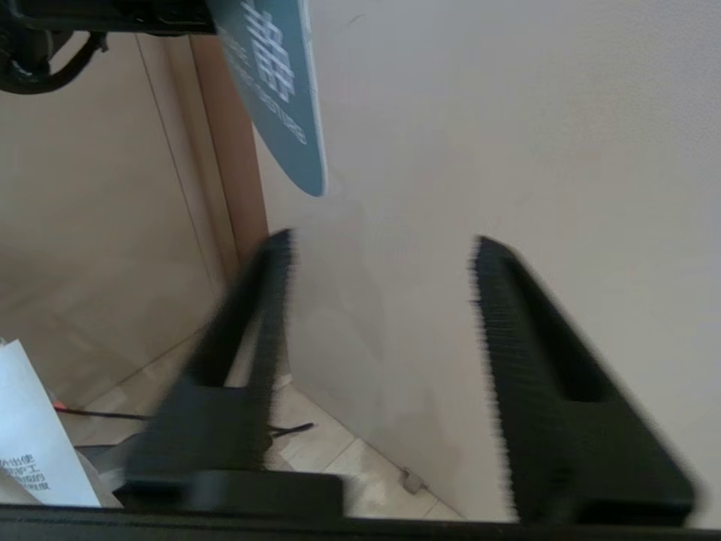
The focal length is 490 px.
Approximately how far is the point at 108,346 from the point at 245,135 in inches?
21.25

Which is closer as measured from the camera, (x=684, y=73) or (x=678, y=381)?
(x=684, y=73)

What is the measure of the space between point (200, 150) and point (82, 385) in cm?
55.8

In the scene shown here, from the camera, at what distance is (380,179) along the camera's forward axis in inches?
19.80

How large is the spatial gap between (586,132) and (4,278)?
0.857m

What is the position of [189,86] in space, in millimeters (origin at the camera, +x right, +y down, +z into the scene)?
(-311, -333, 857)

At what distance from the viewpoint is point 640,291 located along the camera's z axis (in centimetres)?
38.7

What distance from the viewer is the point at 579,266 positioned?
409 millimetres

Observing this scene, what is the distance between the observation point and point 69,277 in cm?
84.7

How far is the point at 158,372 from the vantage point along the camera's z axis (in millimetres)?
1091

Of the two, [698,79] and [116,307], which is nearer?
[698,79]

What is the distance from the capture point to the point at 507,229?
1.432ft

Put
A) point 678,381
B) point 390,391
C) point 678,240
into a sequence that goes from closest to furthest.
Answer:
point 678,240, point 678,381, point 390,391

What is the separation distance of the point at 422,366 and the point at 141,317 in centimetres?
66.3

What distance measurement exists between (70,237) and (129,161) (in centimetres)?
16.7

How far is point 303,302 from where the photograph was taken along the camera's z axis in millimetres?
802

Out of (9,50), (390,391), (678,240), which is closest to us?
(9,50)

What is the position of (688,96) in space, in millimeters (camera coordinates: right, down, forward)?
(191, -101, 287)

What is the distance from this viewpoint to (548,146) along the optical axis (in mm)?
361

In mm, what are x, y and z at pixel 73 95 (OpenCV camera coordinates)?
(-438, -267, 711)

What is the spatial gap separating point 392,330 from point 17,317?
656 mm

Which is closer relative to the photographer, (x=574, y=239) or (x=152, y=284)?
(x=574, y=239)

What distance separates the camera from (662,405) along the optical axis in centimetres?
44.4
